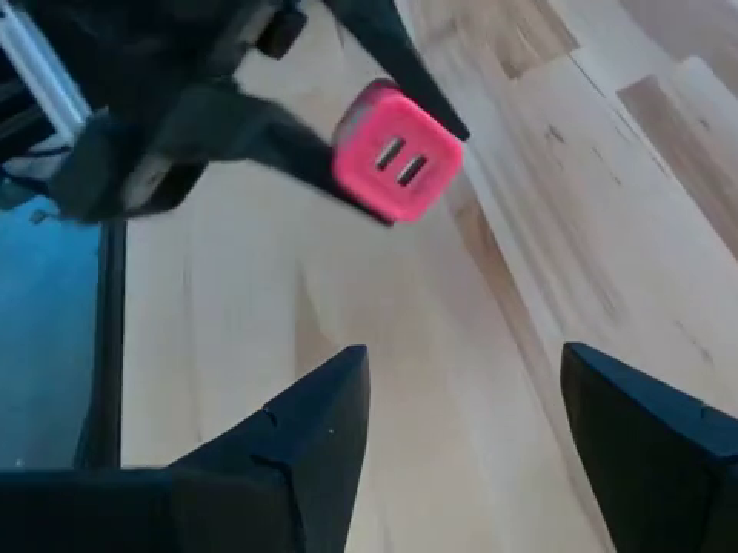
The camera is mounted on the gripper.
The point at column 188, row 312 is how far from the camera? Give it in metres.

0.307 m.

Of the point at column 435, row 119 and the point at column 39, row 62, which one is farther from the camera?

The point at column 39, row 62.

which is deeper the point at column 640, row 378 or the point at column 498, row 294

The point at column 498, row 294.

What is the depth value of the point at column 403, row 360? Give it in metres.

0.237 m.

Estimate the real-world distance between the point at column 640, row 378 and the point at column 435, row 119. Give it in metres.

0.105 m.

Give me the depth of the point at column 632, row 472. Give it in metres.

0.074 m.

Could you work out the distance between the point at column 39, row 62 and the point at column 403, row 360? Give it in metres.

0.337 m.

